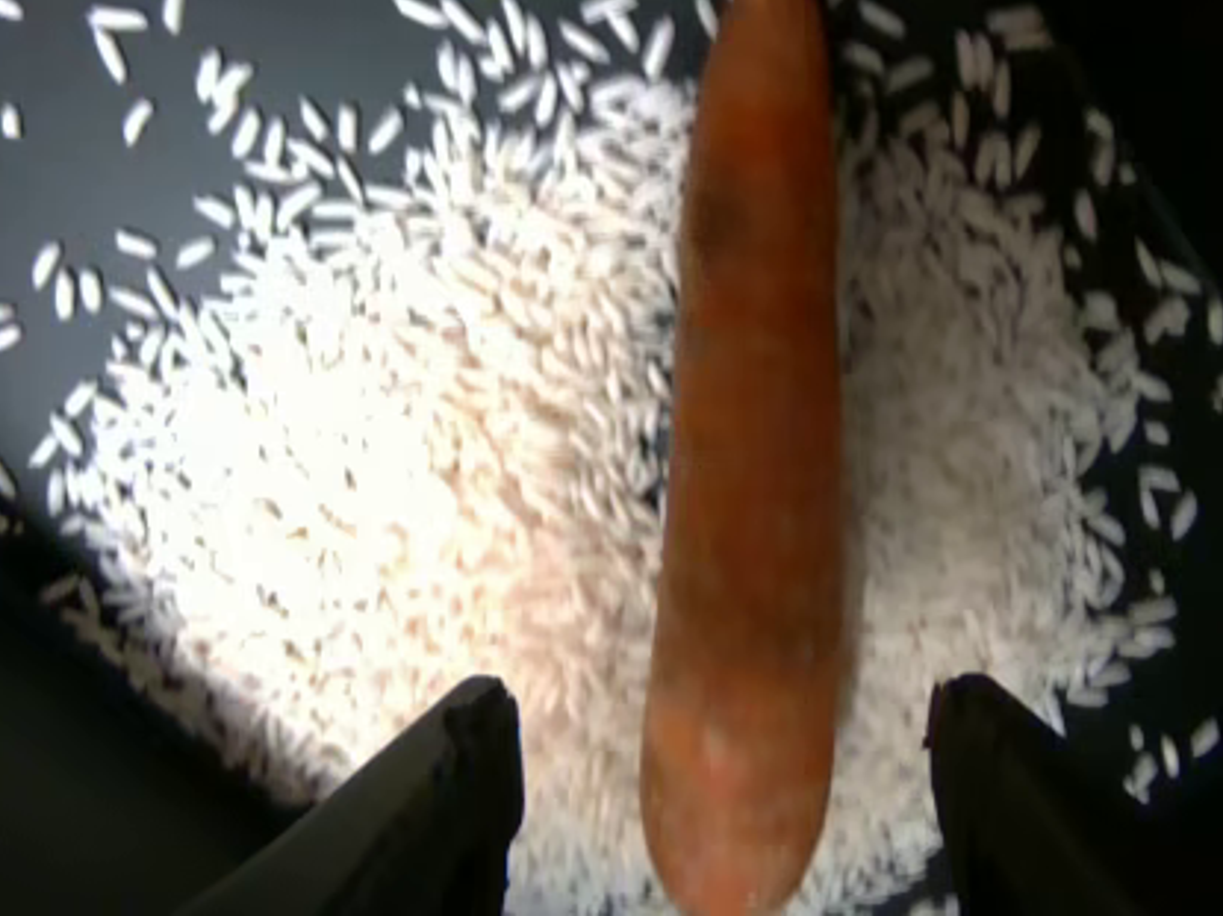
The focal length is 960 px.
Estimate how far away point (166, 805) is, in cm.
15.0
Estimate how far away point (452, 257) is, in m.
0.128
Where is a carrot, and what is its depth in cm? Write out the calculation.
Position in the image: (752, 581)
Edge pixels: (672, 426), (837, 438)
Size in pixels = √((837 − 672)² + (438 − 426)²) = 165 px
Actual size ≈ 2.0 cm
Depth = focal length × actual size ÷ size in pixels = 960 × 2.0 ÷ 165 = 11.6 cm
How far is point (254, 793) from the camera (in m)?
0.157
